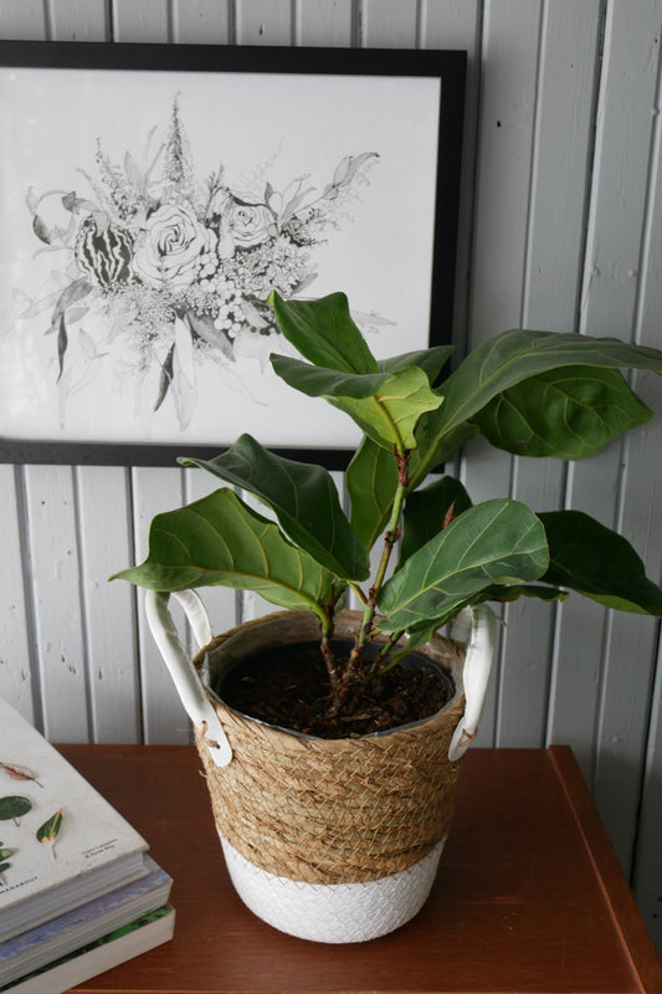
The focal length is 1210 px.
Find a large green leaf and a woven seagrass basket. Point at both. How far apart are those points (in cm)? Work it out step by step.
Large green leaf: at (230, 554), depth ≈ 92.7 cm
Woven seagrass basket: at (331, 800), depth ≈ 90.2 cm
Difference across the image ≈ 19.7 cm
Depth difference = 92.7 - 90.2 = 2.5 cm
Total distance = √(difference across the image² + depth difference²) = √(19.7² + 2.5²) = 19.9 cm
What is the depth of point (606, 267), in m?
1.140
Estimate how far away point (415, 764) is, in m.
0.906
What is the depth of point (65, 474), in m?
1.191
